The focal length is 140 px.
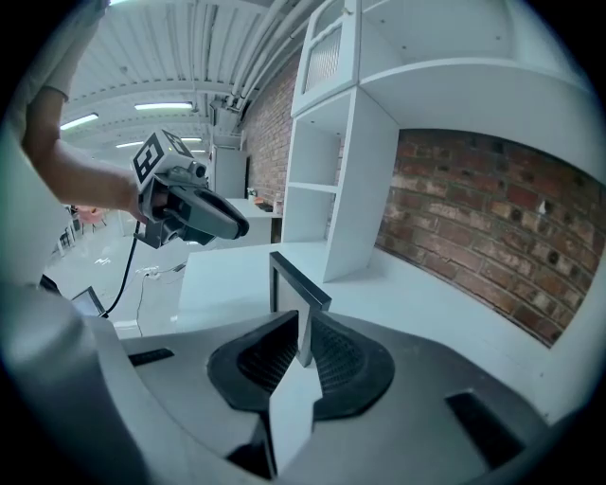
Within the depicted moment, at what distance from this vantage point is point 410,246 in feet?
1.502

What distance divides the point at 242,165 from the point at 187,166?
238.6 cm

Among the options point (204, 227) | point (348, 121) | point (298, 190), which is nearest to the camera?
point (204, 227)

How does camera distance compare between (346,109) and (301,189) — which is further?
(301,189)

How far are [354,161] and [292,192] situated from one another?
0.956ft

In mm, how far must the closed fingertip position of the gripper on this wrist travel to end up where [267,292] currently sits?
261

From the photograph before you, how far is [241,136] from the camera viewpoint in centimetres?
244.7

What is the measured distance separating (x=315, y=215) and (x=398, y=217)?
0.345 meters

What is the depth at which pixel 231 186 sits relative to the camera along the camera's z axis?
2095mm

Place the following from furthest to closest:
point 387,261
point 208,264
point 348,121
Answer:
point 387,261, point 208,264, point 348,121

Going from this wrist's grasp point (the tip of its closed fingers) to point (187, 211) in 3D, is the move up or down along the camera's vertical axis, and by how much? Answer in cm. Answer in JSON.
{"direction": "up", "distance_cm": 8.8}

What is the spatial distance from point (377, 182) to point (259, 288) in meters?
0.439

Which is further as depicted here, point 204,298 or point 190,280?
point 190,280

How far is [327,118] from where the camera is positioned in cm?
39.1

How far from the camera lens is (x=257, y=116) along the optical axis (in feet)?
5.800

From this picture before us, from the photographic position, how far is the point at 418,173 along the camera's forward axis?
40.0cm

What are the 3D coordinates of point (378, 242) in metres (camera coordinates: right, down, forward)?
(0.312, 0.008, 0.569)

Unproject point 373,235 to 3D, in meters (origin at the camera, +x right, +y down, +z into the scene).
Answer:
(0.236, -0.016, 0.462)

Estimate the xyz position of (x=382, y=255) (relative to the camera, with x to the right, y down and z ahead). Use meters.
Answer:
(0.277, 0.054, 0.475)

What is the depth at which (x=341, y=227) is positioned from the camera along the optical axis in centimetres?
35.7

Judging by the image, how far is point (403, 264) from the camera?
1.350 feet

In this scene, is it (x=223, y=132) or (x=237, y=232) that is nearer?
(x=237, y=232)

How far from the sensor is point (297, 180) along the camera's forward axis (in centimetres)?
53.3

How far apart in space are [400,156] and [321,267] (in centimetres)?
51.4

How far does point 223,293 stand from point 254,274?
0.348 feet

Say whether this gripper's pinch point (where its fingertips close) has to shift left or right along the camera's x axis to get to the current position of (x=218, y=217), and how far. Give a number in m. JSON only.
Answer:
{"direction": "left", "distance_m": 0.099}

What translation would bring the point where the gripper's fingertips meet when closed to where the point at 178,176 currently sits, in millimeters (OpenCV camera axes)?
(-164, -139, 40)
